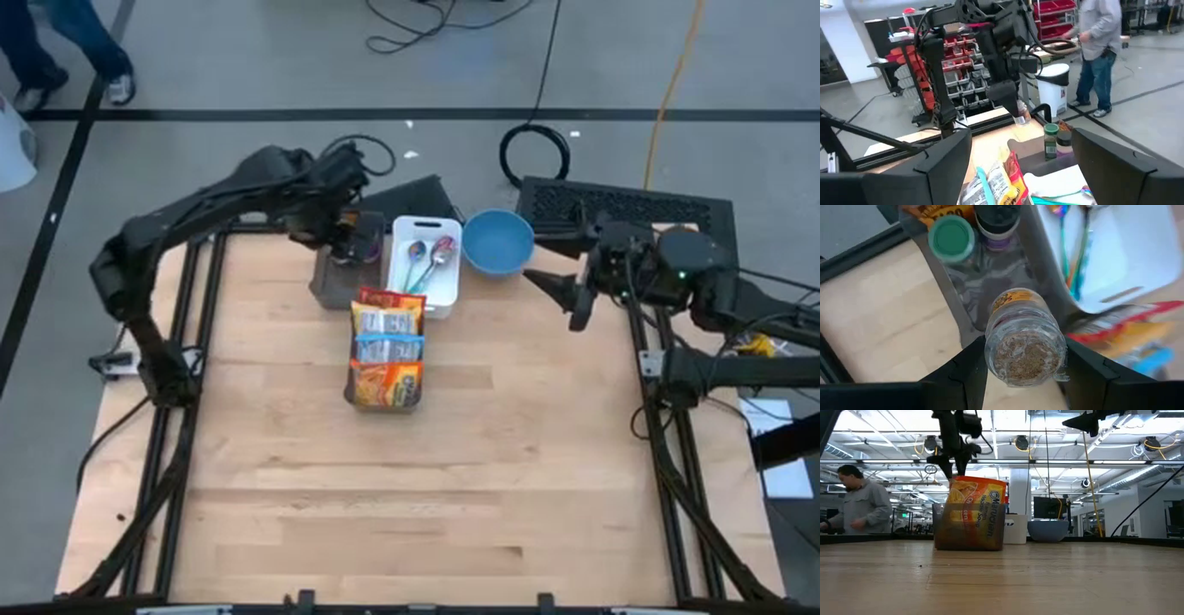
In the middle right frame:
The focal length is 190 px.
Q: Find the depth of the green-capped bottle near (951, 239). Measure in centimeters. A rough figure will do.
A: 18 cm
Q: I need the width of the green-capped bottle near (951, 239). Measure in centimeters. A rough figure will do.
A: 5 cm
